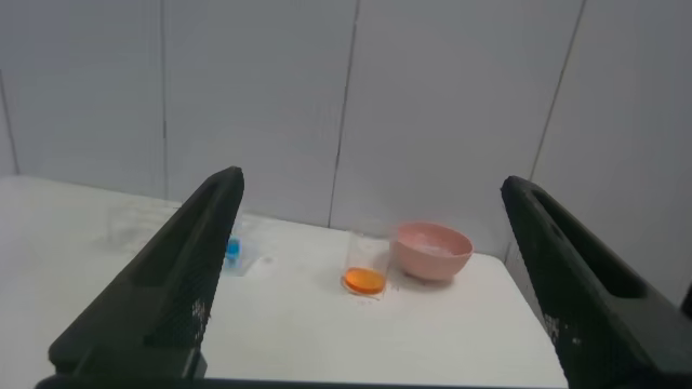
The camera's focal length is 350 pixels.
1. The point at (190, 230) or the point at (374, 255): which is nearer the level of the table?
The point at (374, 255)
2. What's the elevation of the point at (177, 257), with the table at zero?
28.2 cm
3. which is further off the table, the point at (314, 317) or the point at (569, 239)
The point at (569, 239)
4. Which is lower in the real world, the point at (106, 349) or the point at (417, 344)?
The point at (417, 344)
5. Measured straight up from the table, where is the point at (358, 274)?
3.2 cm
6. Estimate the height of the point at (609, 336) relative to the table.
28.4 cm
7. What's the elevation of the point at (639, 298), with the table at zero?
29.0 cm
